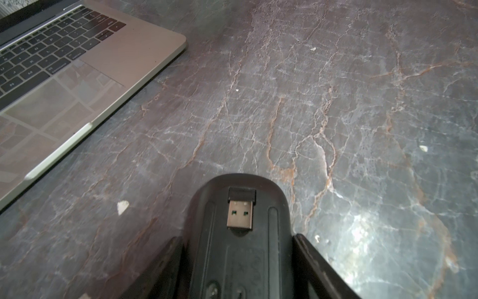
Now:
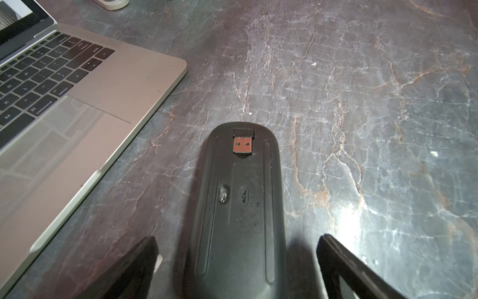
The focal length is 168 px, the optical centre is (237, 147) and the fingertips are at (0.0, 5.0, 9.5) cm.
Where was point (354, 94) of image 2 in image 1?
[348, 81]
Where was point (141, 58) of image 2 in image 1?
[147, 32]
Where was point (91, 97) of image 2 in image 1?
[98, 62]
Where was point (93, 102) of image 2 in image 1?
[99, 66]
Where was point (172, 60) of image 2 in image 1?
[173, 35]
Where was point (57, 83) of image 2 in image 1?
[73, 49]
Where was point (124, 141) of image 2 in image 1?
[116, 101]
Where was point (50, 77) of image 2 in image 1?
[69, 43]
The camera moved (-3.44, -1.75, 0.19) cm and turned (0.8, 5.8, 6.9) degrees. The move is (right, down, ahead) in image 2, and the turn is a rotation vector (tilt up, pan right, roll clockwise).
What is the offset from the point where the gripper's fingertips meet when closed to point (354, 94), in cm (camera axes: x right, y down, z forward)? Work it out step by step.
Same point in image 1: (348, 81)
Lens distortion: small
Corrected for the turn = (348, 81) rotated by (-0.8, -5.8, -6.9) degrees = (317, 76)
Disparity in x = 317 − 354 = -37 px
Pixels from centre = 317 − 237 = 80 px
Depth = (focal length × move right − pixels from centre × move ahead) ÷ disparity = (168 × (-3.44) − 80 × 0.19) ÷ (-37) = (-577.92 − 15.2) ÷ (-37) = -593.12 ÷ (-37) = 16.0 cm
Right of the camera ≈ 11.1 cm
Down from the camera ≈ -4.8 cm
From the fingertips = (right, down, depth) − fingertips = (11.1, -4.8, 16.0) − (0.0, 5.0, 9.5) = (11.1, -9.8, 6.5) cm
Between the fingers? no
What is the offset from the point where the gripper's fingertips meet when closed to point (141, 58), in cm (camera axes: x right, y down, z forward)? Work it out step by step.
Same point in image 1: (147, 32)
Lens distortion: small
Corrected for the turn = (147, 32) rotated by (-0.8, -5.8, -6.9) degrees = (111, 41)
Disparity in x = 111 − 141 = -30 px
Pixels from centre = 111 − 237 = -126 px
Depth = (focal length × move right − pixels from centre × move ahead) ÷ disparity = (168 × (-3.44) − (-126) × 0.19) ÷ (-30) = (-577.92 − (-23.94)) ÷ (-30) = -553.98 ÷ (-30) = 18.5 cm
Right of the camera ≈ -10.6 cm
Down from the camera ≈ -9.3 cm
From the fingertips = (right, down, depth) − fingertips = (-10.6, -9.3, 18.5) − (0.0, 5.0, 9.5) = (-10.6, -14.3, 9.0) cm
Between the fingers? no
